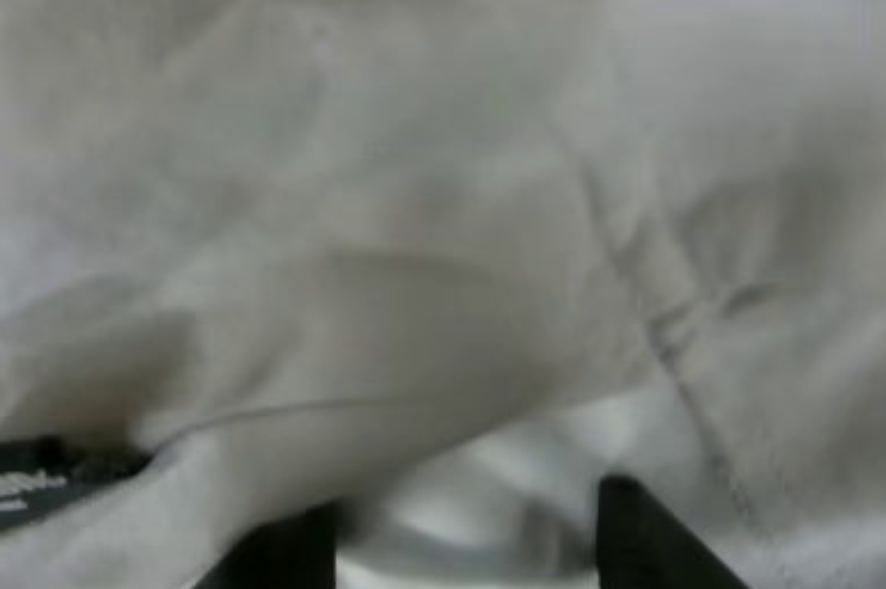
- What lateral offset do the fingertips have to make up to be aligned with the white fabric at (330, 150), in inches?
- left by 0.6 in
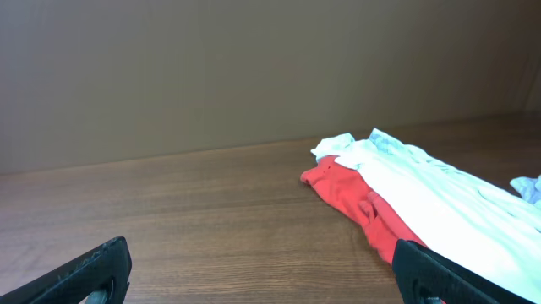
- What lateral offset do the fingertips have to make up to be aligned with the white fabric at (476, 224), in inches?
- right by 8.6 in
